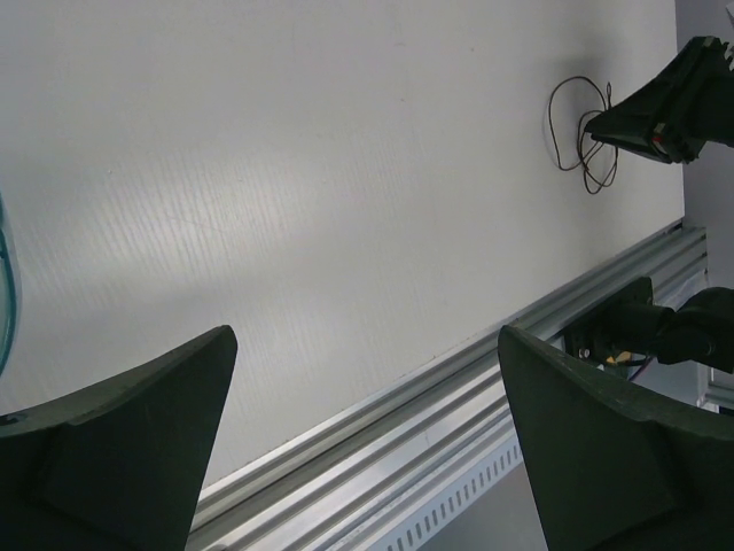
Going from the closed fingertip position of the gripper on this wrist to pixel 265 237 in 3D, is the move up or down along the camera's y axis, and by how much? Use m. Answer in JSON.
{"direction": "up", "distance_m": 0.051}

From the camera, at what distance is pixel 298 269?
1.078 feet

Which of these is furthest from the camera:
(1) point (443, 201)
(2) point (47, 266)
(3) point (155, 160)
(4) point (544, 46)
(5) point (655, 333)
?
(5) point (655, 333)

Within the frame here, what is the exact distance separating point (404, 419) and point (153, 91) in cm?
31.5

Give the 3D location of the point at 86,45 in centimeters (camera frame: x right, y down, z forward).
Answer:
(-14.9, -13.4, 25.1)

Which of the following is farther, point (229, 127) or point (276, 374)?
point (276, 374)

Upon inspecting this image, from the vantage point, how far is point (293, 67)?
314 mm

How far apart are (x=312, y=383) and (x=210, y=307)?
0.099m

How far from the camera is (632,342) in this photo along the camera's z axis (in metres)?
0.528

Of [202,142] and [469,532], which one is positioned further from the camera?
[469,532]

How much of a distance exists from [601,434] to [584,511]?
0.019 metres

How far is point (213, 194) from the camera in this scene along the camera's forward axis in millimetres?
293

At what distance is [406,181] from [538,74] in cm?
21.4

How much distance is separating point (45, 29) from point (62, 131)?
53mm

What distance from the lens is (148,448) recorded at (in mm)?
94

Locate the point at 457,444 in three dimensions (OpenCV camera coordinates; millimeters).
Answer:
(100, 156, 436)

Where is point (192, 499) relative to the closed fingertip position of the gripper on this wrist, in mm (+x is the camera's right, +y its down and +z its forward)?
(-40, 38, -34)

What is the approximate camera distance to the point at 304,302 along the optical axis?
0.333 metres

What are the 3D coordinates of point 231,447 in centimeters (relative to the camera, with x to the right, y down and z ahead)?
(-8.7, 11.4, 31.6)

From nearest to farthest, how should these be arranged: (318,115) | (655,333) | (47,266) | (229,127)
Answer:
(47,266) → (229,127) → (318,115) → (655,333)

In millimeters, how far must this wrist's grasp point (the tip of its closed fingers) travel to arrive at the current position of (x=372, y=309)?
216

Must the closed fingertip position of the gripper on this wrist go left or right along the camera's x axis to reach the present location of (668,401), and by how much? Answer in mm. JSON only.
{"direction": "right", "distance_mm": 61}

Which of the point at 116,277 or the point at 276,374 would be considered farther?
the point at 276,374

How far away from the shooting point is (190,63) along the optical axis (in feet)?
0.917

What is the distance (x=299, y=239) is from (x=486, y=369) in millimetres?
241

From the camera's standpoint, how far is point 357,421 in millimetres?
371

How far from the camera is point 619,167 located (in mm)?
559
